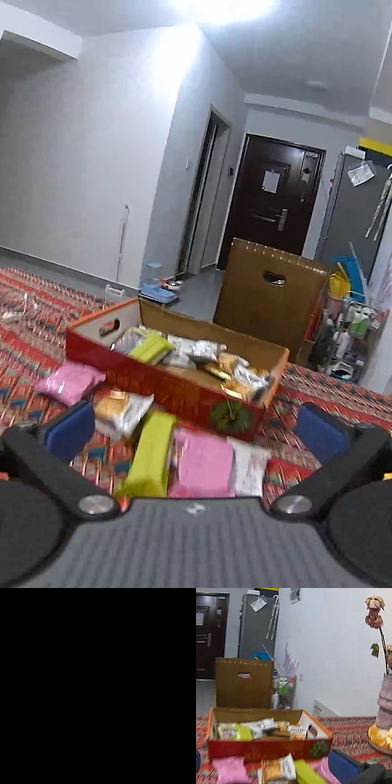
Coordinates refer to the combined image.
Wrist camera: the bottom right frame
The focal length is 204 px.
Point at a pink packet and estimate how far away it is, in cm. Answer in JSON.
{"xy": [231, 770], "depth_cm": 43.0}
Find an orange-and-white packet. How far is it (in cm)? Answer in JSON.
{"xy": [276, 770], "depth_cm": 42.5}
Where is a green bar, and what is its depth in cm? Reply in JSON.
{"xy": [311, 780], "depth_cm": 40.6}
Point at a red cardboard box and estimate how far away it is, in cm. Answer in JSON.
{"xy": [269, 749], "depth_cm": 48.9}
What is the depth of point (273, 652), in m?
3.186
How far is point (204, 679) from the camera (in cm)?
471.7
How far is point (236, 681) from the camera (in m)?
1.329
